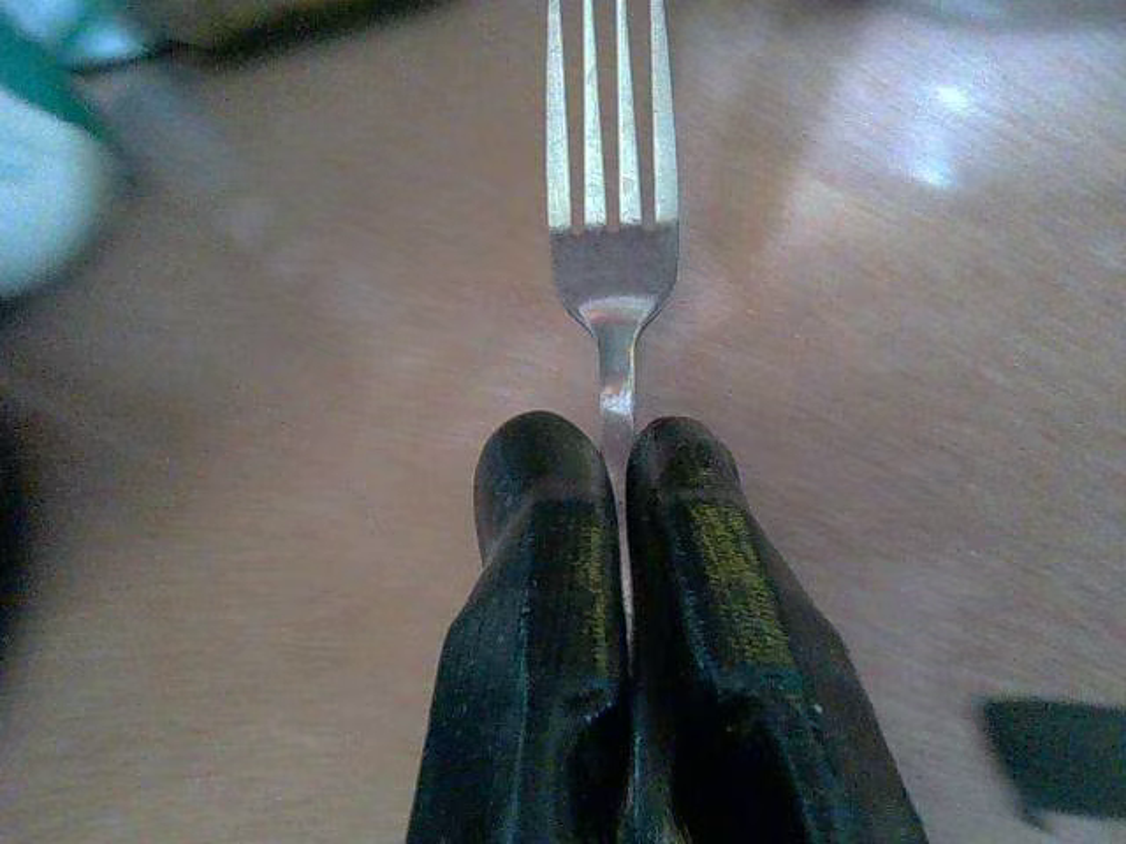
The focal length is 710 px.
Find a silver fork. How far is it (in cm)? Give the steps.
Pixel: (616, 271)
Edges: (552, 263), (675, 260)
Apparent size = sqrt((675 - 552)^2 + (263 - 260)^2) = 123 px
True size: about 2.4 cm
Depth = focal length * true size / apparent size = 710 * 2.4 / 123 = 13.9 cm
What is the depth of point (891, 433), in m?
0.113
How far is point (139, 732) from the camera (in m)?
0.127
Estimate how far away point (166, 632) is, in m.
0.135
